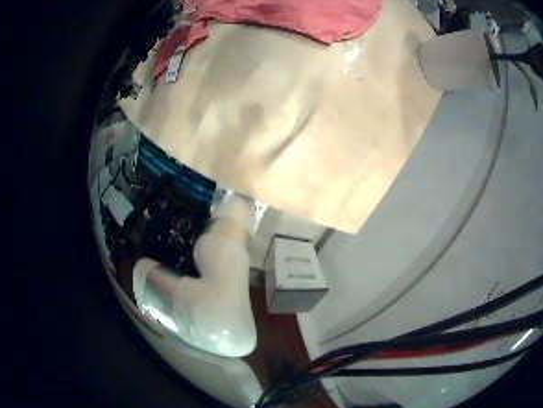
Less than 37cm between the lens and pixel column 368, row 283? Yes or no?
No
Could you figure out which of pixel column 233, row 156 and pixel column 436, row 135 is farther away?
pixel column 436, row 135
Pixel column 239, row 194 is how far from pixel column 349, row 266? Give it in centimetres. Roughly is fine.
92
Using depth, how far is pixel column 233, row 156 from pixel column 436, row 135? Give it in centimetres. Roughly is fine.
104
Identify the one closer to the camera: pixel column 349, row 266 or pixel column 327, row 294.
pixel column 349, row 266
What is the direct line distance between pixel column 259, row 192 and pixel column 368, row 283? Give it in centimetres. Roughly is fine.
86
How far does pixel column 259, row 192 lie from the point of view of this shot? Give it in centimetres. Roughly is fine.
33
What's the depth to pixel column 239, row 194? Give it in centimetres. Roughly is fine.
35
